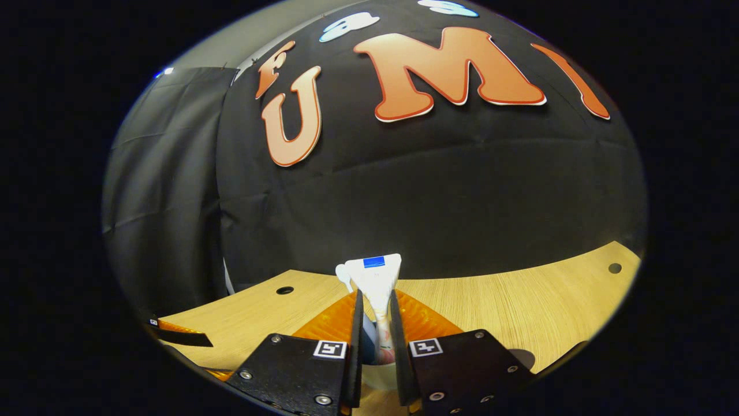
### Could you tell me how far apart the surface at (x=471, y=228) and the surface at (x=435, y=124) really are?
22.6 centimetres

### Which is farther out, the surface at (x=227, y=253) or the surface at (x=413, y=240)?
the surface at (x=227, y=253)

### Which lies at the greater depth: the surface at (x=275, y=271) or the surface at (x=473, y=323)?
the surface at (x=275, y=271)

### Now find how far the surface at (x=308, y=307) is from the surface at (x=275, y=271).
33.5 centimetres

### Range to the surface at (x=471, y=228)?
30.7 centimetres

### Which is further into the scene, the surface at (x=308, y=307) or the surface at (x=435, y=124)?
the surface at (x=308, y=307)

### Please estimate how far the surface at (x=227, y=253) lies from the surface at (x=413, y=240).
76.0 centimetres

